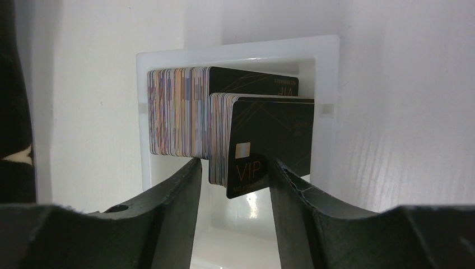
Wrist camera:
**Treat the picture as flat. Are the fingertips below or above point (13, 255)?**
above

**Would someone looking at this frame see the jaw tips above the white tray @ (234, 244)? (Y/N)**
Y

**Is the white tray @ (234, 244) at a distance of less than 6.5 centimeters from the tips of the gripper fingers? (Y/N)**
N

